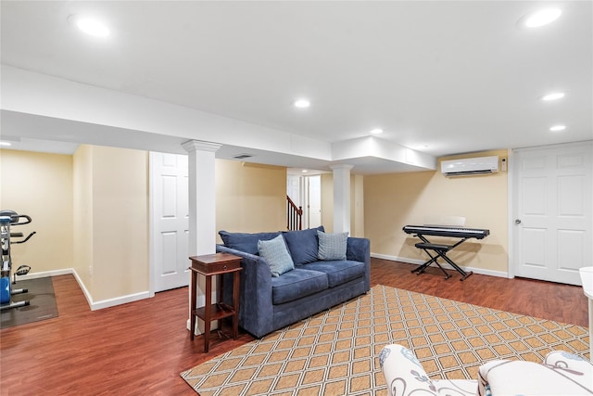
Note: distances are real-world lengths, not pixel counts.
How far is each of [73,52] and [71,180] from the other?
14.4 feet

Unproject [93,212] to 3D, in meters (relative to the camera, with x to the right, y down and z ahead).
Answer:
(-2.50, 0.18, 3.44)

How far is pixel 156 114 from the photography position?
2457 millimetres

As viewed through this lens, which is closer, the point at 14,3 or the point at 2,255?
the point at 14,3

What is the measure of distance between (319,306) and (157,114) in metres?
2.55

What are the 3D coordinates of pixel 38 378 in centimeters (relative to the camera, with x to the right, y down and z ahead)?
(-188, 131, 204)

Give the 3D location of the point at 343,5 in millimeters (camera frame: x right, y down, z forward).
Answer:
(209, -863, 1253)

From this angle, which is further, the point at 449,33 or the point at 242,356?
the point at 242,356

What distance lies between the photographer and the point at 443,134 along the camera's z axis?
12.3 ft

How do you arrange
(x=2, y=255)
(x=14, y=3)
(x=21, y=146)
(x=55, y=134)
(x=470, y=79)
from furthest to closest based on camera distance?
(x=21, y=146), (x=2, y=255), (x=55, y=134), (x=470, y=79), (x=14, y=3)

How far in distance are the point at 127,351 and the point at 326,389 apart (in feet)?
5.66

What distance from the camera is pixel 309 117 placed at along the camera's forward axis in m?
2.94

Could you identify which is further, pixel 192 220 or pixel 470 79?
pixel 192 220

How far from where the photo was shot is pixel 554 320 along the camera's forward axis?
2.98m

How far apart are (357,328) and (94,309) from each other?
10.0 ft

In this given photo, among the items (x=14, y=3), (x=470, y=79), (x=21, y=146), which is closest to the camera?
(x=14, y=3)

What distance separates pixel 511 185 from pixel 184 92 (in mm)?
5231

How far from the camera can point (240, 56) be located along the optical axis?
1.72 metres

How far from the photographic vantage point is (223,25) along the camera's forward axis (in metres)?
1.42

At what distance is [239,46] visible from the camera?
1.61 m

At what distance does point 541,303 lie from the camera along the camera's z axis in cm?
352

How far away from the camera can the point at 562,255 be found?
436 cm

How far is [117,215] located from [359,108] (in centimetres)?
324
